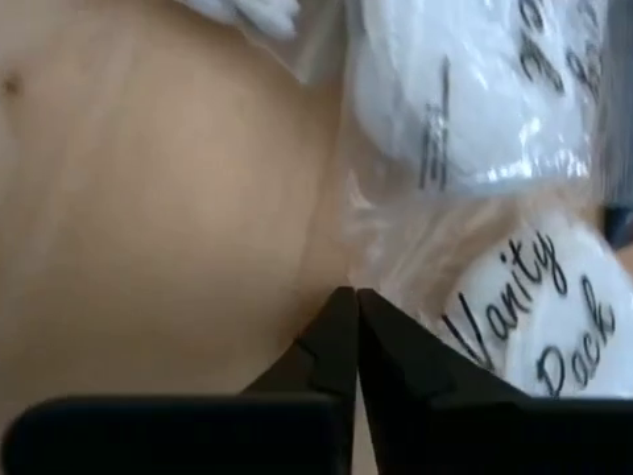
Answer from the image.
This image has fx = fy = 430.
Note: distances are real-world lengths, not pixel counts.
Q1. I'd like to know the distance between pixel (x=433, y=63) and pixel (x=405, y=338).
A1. 5.6cm

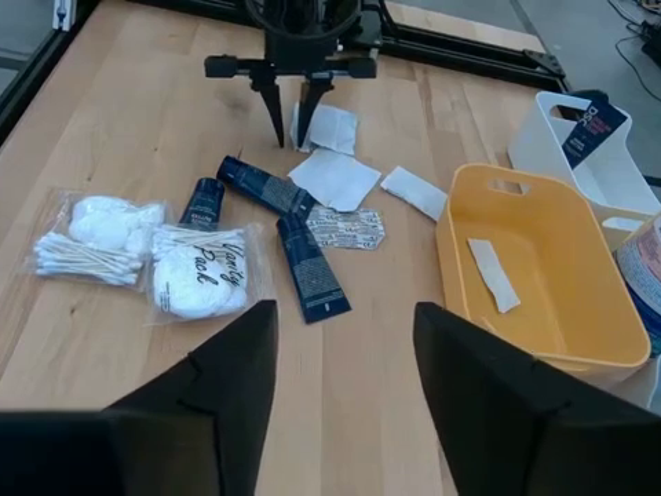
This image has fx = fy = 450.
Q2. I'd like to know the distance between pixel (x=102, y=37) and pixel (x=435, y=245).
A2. 49.7cm

